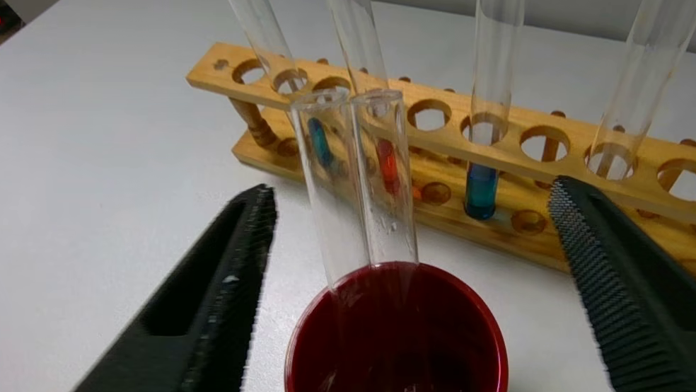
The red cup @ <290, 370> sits 16.8 centimeters from the camera.
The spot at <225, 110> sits 40.8 centimeters from the camera.
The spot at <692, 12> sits 13.0 centimeters from the camera.
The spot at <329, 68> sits 26.8 centimeters from the camera.
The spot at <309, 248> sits 30.6 centimeters from the camera.
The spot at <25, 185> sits 39.7 centimeters from the camera.
